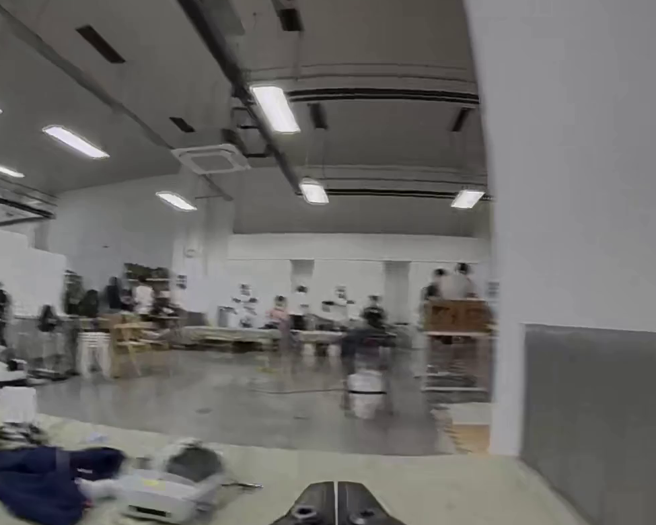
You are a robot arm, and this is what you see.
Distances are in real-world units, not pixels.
Query: Please give distance of the spot at pixel (607, 431) from the spot at pixel (564, 339).
Result: approx. 20.0 centimetres
Query: Please give distance of the spot at pixel (587, 367) from the spot at pixel (605, 498).
Result: approx. 22.0 centimetres
Query: Please give distance of the spot at pixel (577, 454) from the spot at pixel (543, 498).
Result: approx. 16.4 centimetres
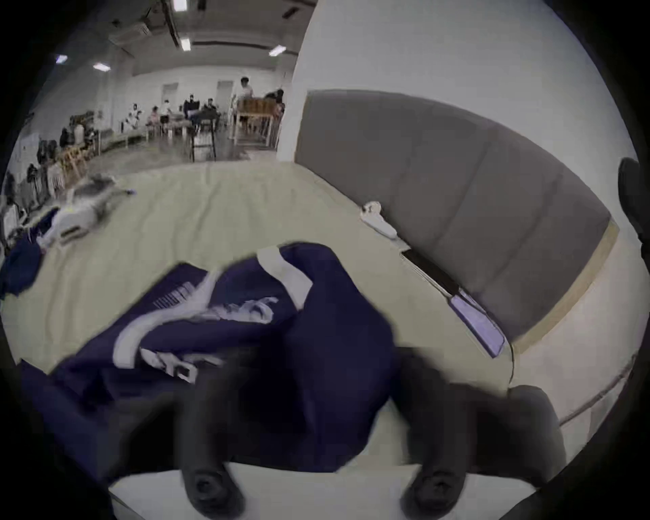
Query: Please give distance of the spot at pixel (425, 325) from the spot at pixel (352, 229).
Result: approx. 26.2 centimetres
Query: Please give distance of the spot at pixel (414, 209) from the spot at pixel (441, 264).
Result: approx. 15.2 centimetres
Query: Please give distance of the spot at pixel (414, 333) from the spot at pixel (245, 111).
Result: approx. 443.6 centimetres
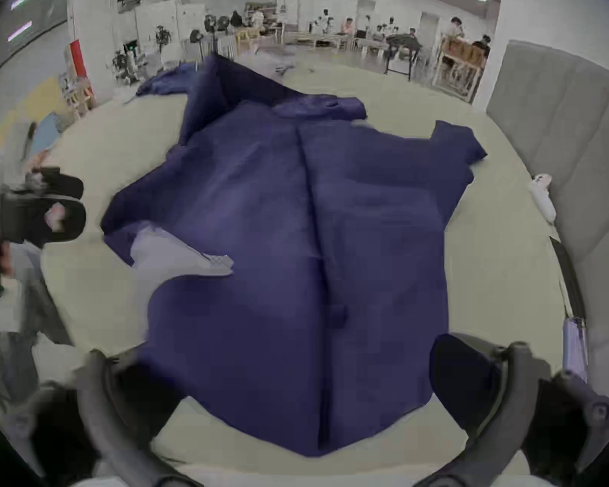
Query: Please give distance of the spot at pixel (252, 45) from the spot at pixel (393, 132).
Result: approx. 51.7 centimetres
Query: Please give distance of the spot at pixel (180, 192) from the spot at pixel (461, 331).
Result: approx. 33.1 centimetres
Query: Please give distance of the spot at pixel (396, 74) from the spot at pixel (474, 248).
Result: approx. 302.7 centimetres
